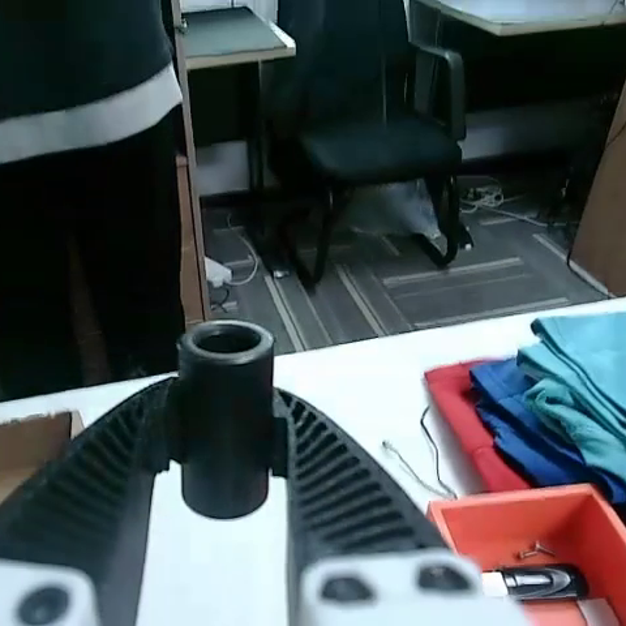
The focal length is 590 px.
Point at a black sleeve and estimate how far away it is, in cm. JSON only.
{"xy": [226, 378], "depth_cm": 12.7}
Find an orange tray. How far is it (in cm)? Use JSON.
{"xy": [547, 528], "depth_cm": 35.8}
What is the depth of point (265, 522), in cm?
39.5
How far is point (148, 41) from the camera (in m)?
0.78
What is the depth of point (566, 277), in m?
1.65
